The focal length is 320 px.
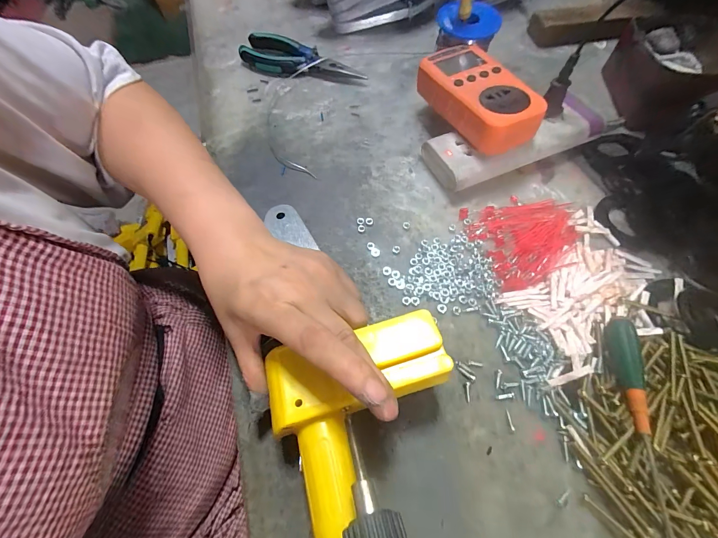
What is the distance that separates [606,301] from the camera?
26.0 cm

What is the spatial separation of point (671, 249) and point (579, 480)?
21.2 cm

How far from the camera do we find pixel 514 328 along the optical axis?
253mm

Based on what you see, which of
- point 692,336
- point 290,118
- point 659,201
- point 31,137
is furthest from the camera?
point 290,118

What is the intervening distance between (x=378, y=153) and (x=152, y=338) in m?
0.289

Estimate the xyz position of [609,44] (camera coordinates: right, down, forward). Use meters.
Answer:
(0.325, -0.292, 0.419)

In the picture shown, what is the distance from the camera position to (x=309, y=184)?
32.3 centimetres

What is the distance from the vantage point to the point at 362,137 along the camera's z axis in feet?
1.153

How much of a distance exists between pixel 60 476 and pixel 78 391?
0.043 m

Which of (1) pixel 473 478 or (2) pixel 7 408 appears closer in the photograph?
(2) pixel 7 408

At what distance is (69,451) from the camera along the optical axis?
0.179m

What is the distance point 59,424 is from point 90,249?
10.8 cm

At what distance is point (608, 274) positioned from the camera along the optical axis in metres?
0.267

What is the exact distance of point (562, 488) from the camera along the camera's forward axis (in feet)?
0.683

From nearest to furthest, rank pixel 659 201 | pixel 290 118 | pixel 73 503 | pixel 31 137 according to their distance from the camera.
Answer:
pixel 73 503, pixel 31 137, pixel 659 201, pixel 290 118

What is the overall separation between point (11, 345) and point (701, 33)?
2.160ft

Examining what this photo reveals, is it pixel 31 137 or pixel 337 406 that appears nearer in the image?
pixel 337 406

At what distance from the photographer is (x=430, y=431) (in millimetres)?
225

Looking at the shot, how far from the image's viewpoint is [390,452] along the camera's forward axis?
22.0 centimetres

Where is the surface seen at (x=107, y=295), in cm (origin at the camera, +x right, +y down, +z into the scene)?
(-17.3, 1.8, 22.1)

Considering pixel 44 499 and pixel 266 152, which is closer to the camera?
pixel 44 499

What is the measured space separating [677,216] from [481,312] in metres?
0.192

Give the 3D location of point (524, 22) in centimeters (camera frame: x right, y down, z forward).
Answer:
(22.6, -33.6, 44.0)
